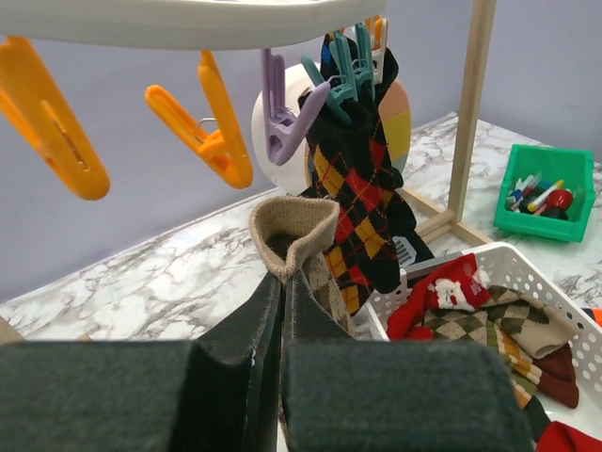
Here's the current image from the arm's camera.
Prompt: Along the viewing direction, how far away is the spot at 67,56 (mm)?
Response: The camera is 533 mm from the spot at 67,56.

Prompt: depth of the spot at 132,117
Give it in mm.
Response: 617 mm from the camera.

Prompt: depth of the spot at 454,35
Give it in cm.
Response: Its depth is about 85.4 cm.

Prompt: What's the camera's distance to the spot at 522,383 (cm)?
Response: Its depth is about 38.6 cm.

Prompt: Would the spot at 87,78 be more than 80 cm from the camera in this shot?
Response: no

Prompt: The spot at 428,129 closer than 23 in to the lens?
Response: no

